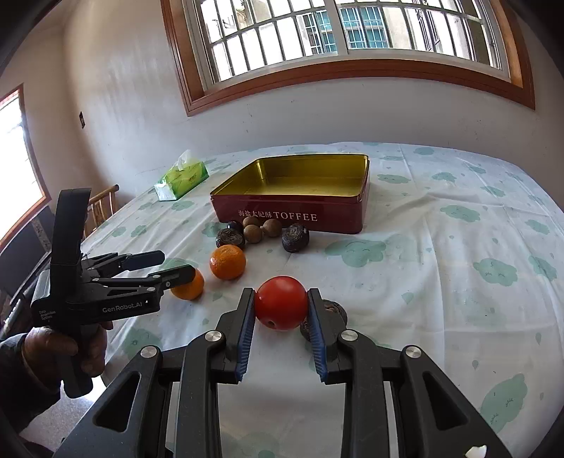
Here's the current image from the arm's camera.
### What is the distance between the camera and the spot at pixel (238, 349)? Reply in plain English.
The spot at pixel (238, 349) lies at roughly 7.4 centimetres from the camera.

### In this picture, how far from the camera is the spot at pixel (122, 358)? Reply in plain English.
The estimated depth of the spot at pixel (122, 358) from the camera is 16.4 centimetres.

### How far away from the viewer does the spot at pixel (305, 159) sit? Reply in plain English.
The camera is separated from the spot at pixel (305, 159) by 41.0 centimetres.

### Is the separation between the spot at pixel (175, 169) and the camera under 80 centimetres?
yes

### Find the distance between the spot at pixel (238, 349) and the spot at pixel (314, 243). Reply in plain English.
From the spot at pixel (238, 349) to the spot at pixel (314, 243) it is 20.0 centimetres.

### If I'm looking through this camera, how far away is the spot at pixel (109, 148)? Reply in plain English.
In this image, the depth of the spot at pixel (109, 148) is roughly 140.2 centimetres.

